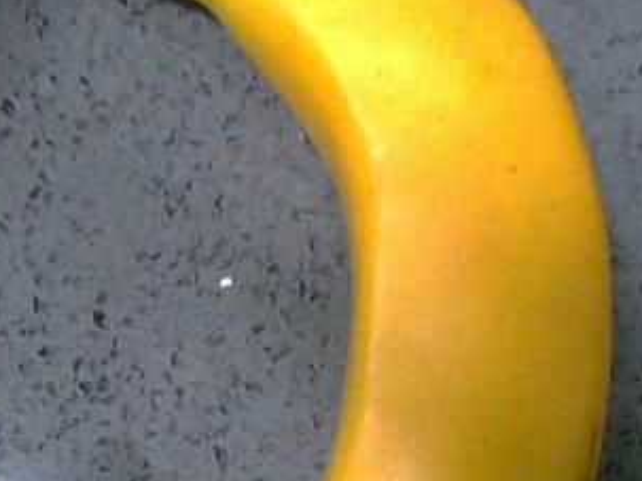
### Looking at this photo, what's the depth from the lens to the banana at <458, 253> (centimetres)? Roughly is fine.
Somewhere near 11 cm.

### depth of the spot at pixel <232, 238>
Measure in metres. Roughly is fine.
Maybe 0.15 m.

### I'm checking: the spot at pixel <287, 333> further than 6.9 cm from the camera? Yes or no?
Yes

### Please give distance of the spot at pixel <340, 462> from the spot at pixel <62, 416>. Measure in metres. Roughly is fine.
0.06 m or so.

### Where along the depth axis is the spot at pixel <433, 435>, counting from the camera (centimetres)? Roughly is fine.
About 11 cm from the camera.

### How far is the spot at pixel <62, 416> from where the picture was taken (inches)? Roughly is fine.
Roughly 6 in from the viewpoint.

